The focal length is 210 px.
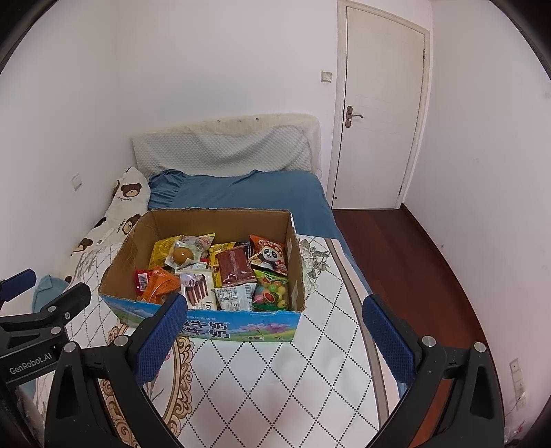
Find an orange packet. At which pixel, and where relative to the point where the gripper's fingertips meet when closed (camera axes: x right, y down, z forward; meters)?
(159,286), offset (-0.200, 0.057, 0.200)

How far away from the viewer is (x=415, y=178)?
1.608 m

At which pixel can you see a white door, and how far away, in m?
(378, 114), 1.295 m

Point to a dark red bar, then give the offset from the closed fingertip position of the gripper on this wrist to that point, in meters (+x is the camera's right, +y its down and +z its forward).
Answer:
(236, 265), offset (-0.074, 0.026, 0.267)

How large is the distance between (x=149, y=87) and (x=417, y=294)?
2259 millimetres

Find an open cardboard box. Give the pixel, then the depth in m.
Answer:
[137,237], 0.363 m

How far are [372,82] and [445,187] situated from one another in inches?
36.52

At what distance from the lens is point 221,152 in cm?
138.0

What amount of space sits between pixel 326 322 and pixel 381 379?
0.485 feet

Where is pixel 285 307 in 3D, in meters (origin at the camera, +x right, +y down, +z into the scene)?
(0.016, 0.129, 0.355)

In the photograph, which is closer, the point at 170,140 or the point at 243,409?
the point at 243,409

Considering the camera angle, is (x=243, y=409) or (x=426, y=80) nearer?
(x=243, y=409)

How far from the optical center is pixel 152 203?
3.828 feet

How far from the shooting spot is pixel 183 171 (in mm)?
1419

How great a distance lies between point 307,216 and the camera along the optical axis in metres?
1.132

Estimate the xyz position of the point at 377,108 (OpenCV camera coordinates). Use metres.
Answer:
(0.734, -0.886, 1.266)

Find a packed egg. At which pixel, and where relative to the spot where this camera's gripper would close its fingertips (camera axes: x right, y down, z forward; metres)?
(182, 255), offset (-0.179, 0.008, 0.259)

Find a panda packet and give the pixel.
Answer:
(270, 257)

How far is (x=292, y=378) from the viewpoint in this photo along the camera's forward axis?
27.9 centimetres

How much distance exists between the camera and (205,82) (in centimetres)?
109.5

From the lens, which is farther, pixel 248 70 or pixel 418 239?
pixel 418 239

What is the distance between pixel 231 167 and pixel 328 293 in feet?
4.141

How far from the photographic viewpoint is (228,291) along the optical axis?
34.7 cm
